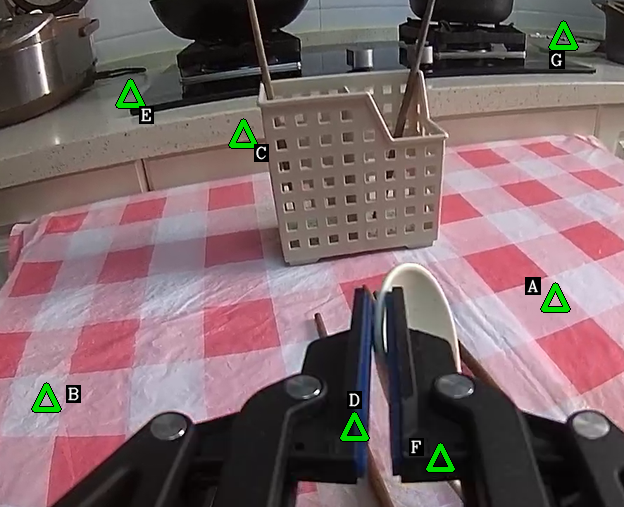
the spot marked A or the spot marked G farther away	The spot marked G
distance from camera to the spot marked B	26.9 cm
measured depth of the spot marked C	51.0 cm
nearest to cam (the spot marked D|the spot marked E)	The spot marked D
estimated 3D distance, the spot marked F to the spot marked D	1.7 cm
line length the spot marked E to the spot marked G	127.2 cm
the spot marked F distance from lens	7.0 cm
